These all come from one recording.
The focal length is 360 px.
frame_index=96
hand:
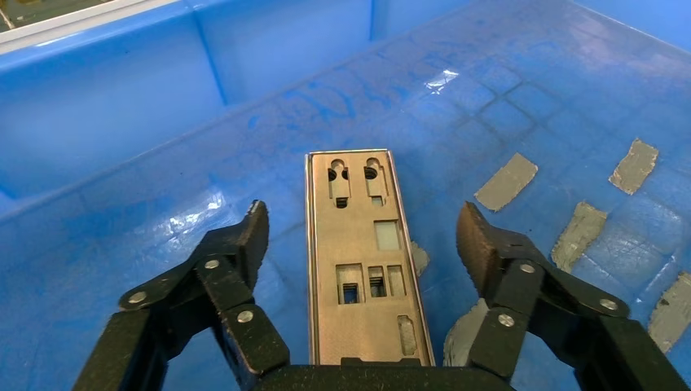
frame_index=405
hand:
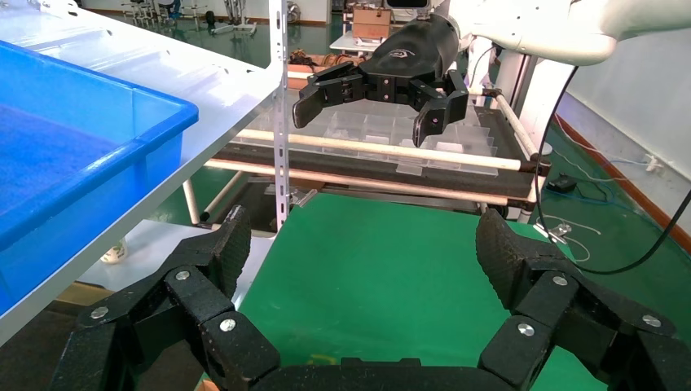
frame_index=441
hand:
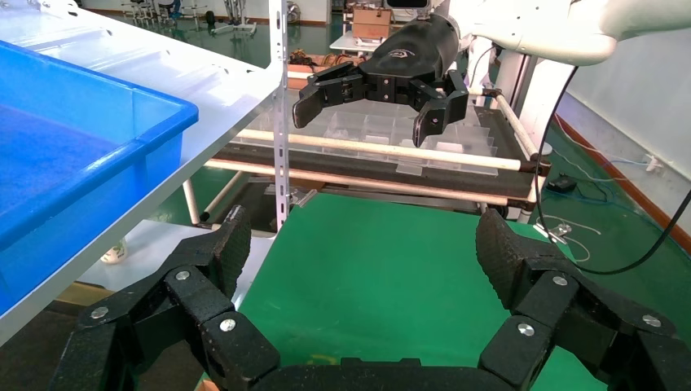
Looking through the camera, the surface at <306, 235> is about 0.720 m away.
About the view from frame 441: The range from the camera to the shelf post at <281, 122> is 0.682 m.
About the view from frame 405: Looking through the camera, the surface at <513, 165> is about 0.920 m away.
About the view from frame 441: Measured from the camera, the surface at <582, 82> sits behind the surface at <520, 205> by 2.398 m.
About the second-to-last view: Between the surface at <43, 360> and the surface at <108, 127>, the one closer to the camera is the surface at <108, 127>.
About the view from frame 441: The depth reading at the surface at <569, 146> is 3.356 m.
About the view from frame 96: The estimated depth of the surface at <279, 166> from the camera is 0.225 m.
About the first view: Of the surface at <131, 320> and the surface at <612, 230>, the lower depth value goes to the surface at <131, 320>.
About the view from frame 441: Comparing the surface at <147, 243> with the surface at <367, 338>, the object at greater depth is the surface at <147, 243>.
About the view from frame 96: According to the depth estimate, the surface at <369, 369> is 0.075 m from the camera.
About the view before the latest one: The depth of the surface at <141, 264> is 0.797 m.
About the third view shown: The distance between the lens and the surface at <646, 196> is 2.530 m.
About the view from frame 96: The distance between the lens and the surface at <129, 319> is 0.090 m.
